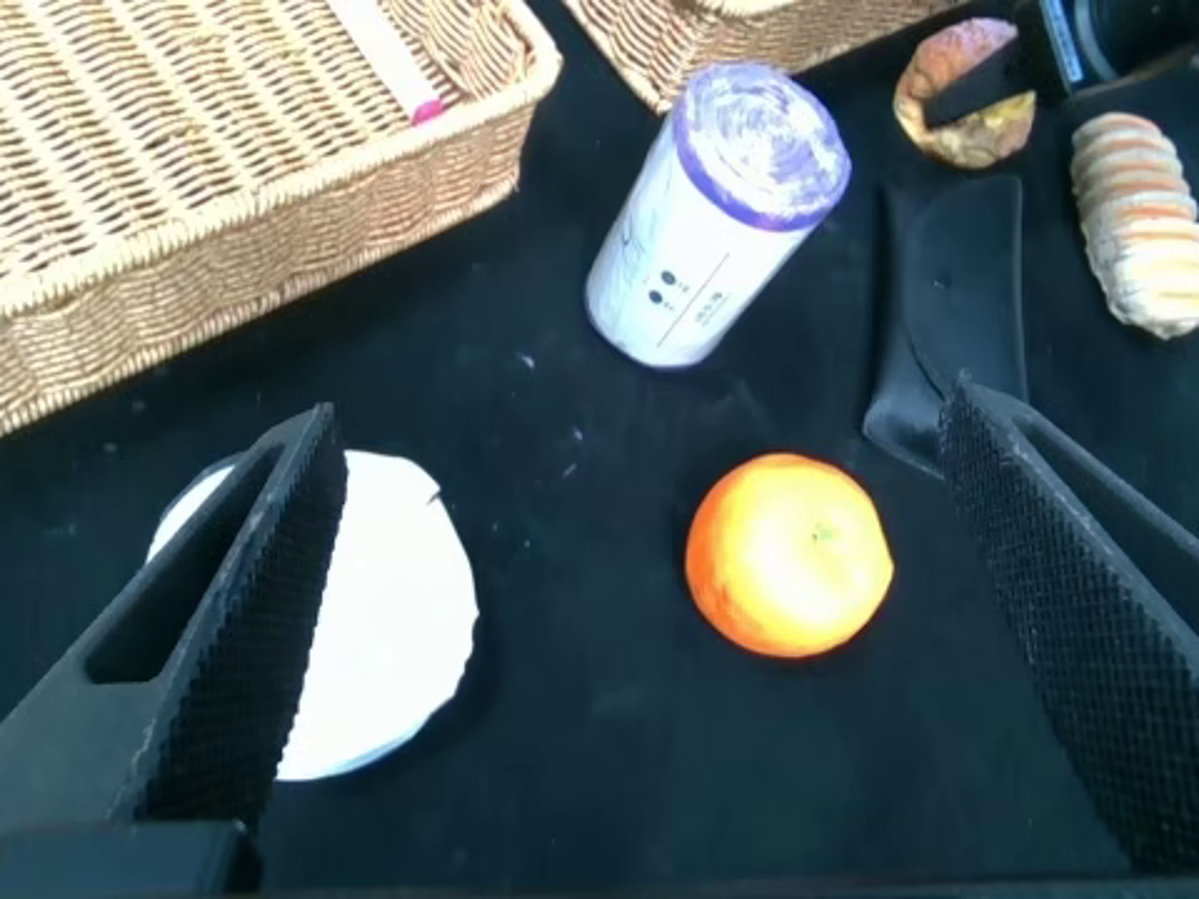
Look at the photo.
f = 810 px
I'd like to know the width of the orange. 2.8 inches
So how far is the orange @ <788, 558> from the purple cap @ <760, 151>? 5.4 inches or so.
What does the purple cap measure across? 2.4 inches or so.
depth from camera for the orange 11.1 inches, roughly.
